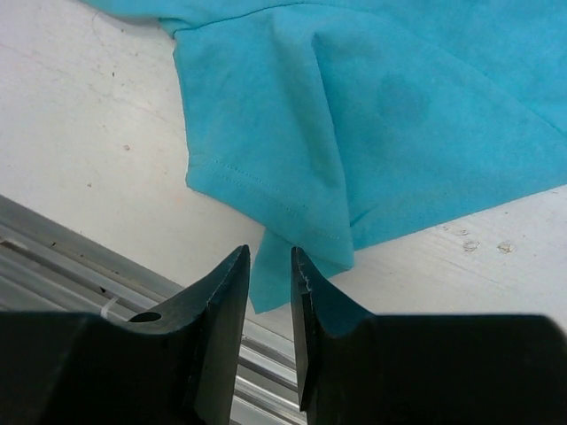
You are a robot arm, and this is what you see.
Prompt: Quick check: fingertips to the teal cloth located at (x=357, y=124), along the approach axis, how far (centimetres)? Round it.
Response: 5

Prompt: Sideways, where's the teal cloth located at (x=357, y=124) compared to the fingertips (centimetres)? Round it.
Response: 4 to the right

